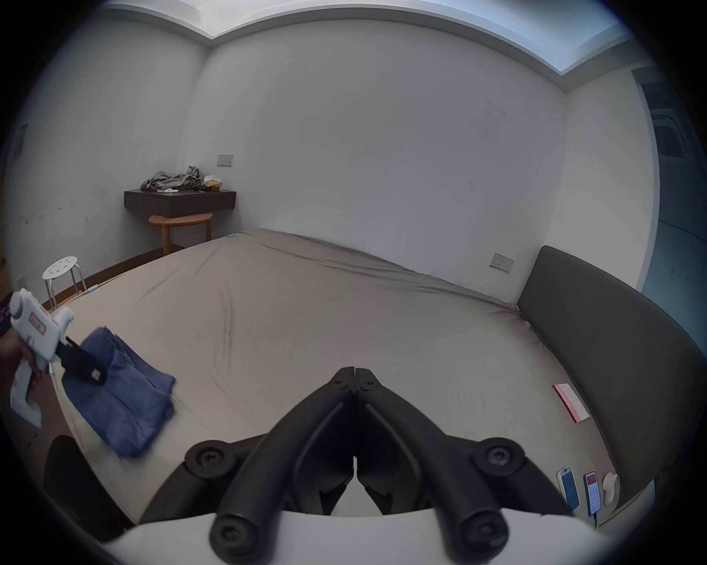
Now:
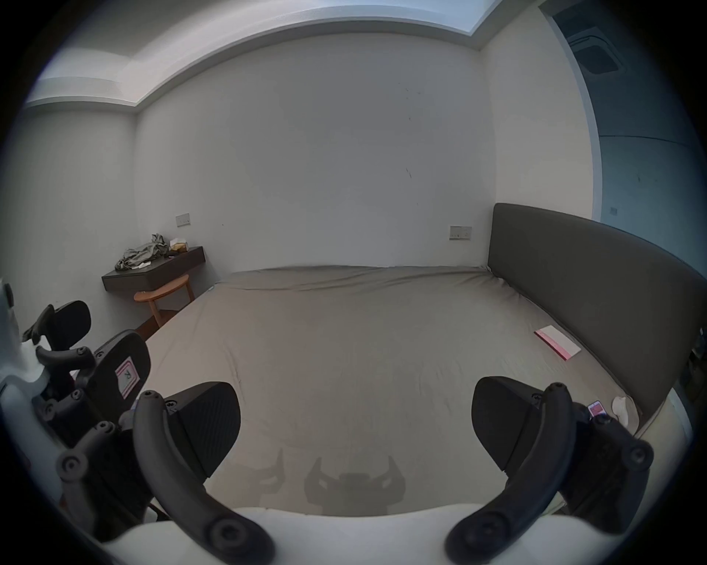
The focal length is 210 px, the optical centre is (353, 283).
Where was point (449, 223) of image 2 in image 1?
[494, 250]
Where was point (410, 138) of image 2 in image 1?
[482, 152]
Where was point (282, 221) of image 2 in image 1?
[327, 191]
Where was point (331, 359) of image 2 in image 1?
[345, 349]
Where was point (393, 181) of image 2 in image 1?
[453, 188]
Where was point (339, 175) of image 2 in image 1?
[401, 164]
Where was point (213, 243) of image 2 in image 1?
[248, 192]
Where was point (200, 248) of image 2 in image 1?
[233, 193]
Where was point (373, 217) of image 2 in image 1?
[422, 217]
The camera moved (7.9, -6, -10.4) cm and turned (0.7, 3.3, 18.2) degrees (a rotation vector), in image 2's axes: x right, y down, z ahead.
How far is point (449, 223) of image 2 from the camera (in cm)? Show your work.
Same point in image 1: (494, 250)
Lens distortion: too large to triangulate
Depth by eye ≈ 133.3 cm
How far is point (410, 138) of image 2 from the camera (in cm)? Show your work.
Same point in image 1: (482, 152)
Lens distortion: too large to triangulate
Depth by eye ≈ 112.6 cm
